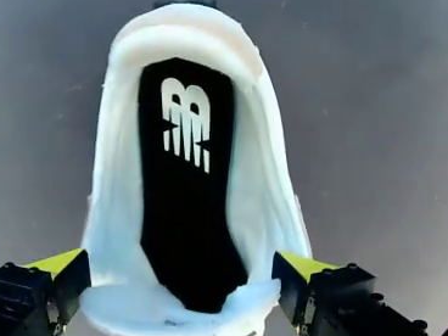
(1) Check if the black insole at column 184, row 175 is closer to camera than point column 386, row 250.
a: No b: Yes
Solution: b
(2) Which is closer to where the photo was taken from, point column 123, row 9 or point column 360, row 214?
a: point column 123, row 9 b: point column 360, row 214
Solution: a
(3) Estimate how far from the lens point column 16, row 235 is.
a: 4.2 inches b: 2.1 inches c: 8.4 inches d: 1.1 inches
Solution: c
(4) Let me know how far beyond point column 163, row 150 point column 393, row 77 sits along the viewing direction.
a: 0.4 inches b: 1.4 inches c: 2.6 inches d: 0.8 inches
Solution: b
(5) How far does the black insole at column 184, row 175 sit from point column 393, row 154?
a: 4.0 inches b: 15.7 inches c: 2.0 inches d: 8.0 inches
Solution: d
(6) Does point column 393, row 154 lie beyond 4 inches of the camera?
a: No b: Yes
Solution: b
